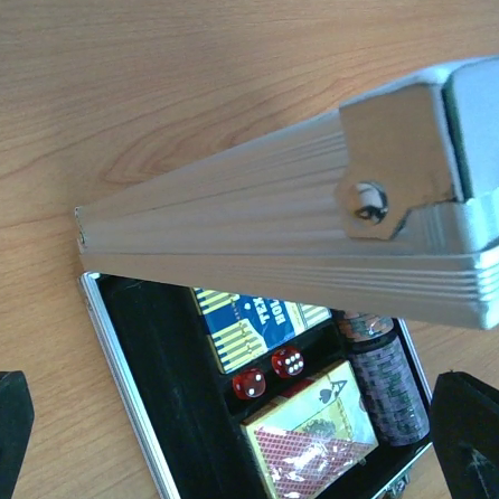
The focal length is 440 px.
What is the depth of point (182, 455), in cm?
24.8
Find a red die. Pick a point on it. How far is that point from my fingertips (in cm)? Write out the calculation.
Where the fingertips would meet: pixel (230, 398), depth ≈ 9.5 cm
Red die: pixel (288, 360), depth ≈ 28.5 cm
Ahead = object depth − fingertip depth = 28.5 − 9.5 = 19.0 cm
Right of the fingertips ≈ 3.9 cm
Down from the fingertips ≈ 4.4 cm
Straight-line distance = √(ahead² + right² + down²) = √(19.0² + 3.9² + 4.4²) = 19.9 cm
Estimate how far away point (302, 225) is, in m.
0.071
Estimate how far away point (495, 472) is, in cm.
8.0
